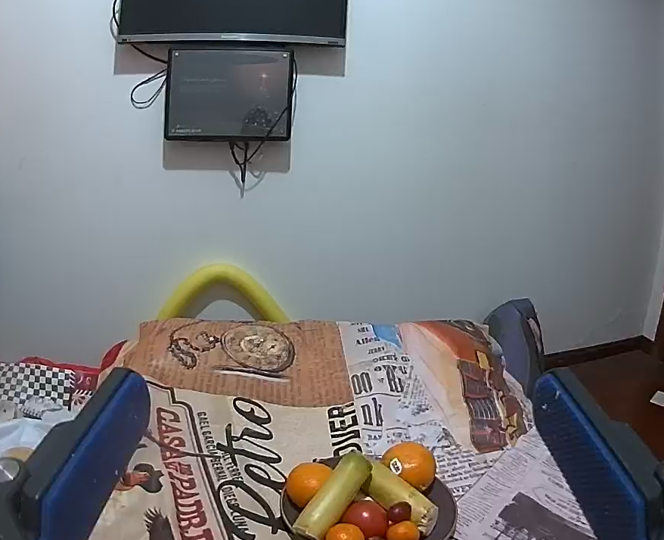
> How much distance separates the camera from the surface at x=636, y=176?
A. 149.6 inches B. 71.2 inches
B. 71.2 inches
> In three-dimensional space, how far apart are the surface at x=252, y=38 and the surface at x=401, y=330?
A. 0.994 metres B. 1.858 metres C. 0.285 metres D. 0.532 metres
A. 0.994 metres
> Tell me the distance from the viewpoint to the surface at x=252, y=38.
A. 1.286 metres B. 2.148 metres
A. 1.286 metres
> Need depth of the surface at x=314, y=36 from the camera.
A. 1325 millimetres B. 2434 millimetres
A. 1325 millimetres
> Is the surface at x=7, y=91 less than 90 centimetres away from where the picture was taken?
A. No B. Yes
A. No
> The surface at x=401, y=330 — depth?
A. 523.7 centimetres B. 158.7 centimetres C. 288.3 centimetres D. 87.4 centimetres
D. 87.4 centimetres
